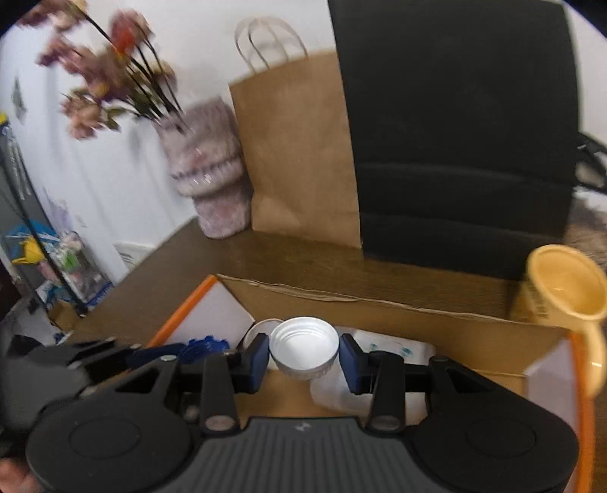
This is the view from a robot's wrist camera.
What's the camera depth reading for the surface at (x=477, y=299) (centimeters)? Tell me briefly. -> Maybe 27.2 centimeters.
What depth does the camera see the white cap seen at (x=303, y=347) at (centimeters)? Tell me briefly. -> Roughly 13.3 centimeters.
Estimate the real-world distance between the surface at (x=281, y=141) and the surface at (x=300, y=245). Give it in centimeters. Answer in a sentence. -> They're about 15.7 centimeters apart.
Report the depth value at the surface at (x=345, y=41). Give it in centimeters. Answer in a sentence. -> Its depth is about 21.1 centimeters.
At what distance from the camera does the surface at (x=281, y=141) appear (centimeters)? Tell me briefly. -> Estimated at 36.9 centimeters.
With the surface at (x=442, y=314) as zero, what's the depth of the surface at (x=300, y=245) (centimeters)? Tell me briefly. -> By about 23.5 centimeters.
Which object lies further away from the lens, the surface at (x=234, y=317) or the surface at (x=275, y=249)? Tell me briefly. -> Looks like the surface at (x=275, y=249).
